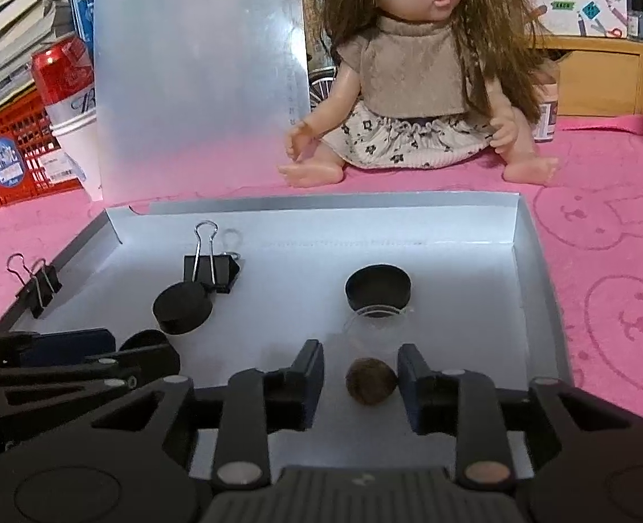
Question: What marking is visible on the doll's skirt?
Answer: Small dark floral shapes

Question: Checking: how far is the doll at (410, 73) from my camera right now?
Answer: 30.4 cm

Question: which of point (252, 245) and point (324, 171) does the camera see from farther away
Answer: point (324, 171)

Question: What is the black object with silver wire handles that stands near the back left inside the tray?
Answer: It is a binder clip.

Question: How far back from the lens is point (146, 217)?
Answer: 29.6 cm

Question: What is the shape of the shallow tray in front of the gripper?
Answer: The shallow tray is rectangular.

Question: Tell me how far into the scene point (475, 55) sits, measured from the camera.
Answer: 28.0 cm

